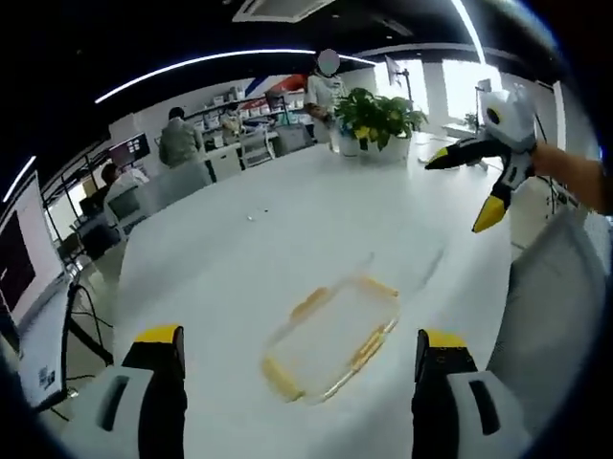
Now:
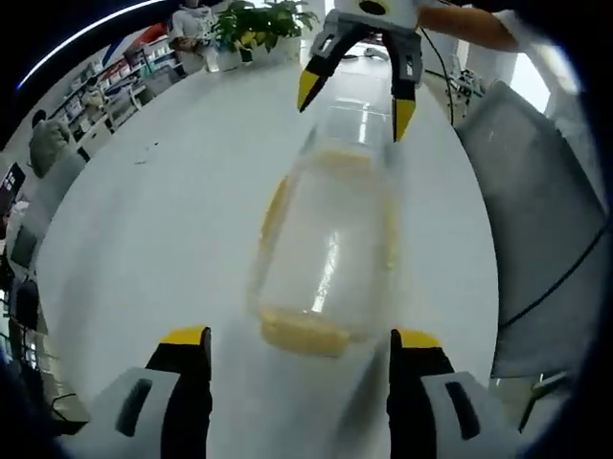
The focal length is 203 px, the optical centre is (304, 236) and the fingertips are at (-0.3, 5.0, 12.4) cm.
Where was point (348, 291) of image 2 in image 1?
[321, 371]
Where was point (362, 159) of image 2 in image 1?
[390, 291]
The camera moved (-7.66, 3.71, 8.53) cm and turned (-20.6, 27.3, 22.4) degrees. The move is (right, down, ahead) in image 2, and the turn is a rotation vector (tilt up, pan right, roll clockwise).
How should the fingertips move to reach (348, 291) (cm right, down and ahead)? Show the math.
Match in image 1: (321, 371)
Lens distortion: too large to triangulate
Depth ≈ 15.7 cm
Right of the camera ≈ 3.6 cm
Down from the camera ≈ 4.4 cm
From the fingertips = (right, down, depth) - fingertips = (3.6, 4.4, 15.7) - (-0.3, 5.0, 12.4) = (3.9, -0.6, 3.3) cm
Between the fingers? no
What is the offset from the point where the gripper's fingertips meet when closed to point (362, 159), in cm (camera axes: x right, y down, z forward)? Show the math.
Match in image 1: (390, 291)
Lens distortion: too large to triangulate
Depth ≈ 23.3 cm
Right of the camera ≈ 7.3 cm
Down from the camera ≈ -9.6 cm
From the fingertips = (right, down, depth) - fingertips = (7.3, -9.6, 23.3) - (-0.3, 5.0, 12.4) = (7.6, -14.6, 10.9) cm
Between the fingers? no
